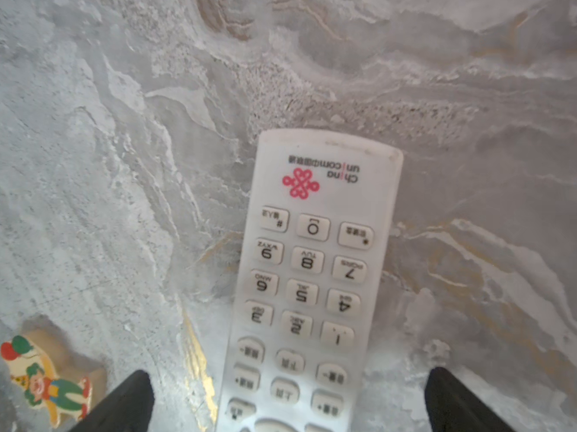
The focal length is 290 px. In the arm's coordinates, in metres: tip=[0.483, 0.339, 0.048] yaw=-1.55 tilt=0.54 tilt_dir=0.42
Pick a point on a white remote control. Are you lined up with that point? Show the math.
White remote control: at (325, 184)
Spot straight below the gripper: (290, 370)
Error right in the picture ≈ 0.012 m
Error up in the picture ≈ 0.063 m
Picture right, in the arm's axes = (cos(yaw), sin(yaw)) = (cos(-1.55), sin(-1.55)) = (0.021, -1.000)
Picture up, in the arm's axes = (-sin(yaw), cos(yaw)) = (1.000, 0.021)
Move = error right × picture right + error up × picture up = 0.012 × (0.021, -1.000) + 0.063 × (1.000, 0.021) = (0.063, -0.011) m
New position = tip + move = (0.483, 0.339) + (0.063, -0.011) = (0.546, 0.328) m
Distance to move = √(0.063² + (-0.011)²) = 0.064 m
Lined up (within 0.02 m)? 0.064 ≥ 0.02, so no
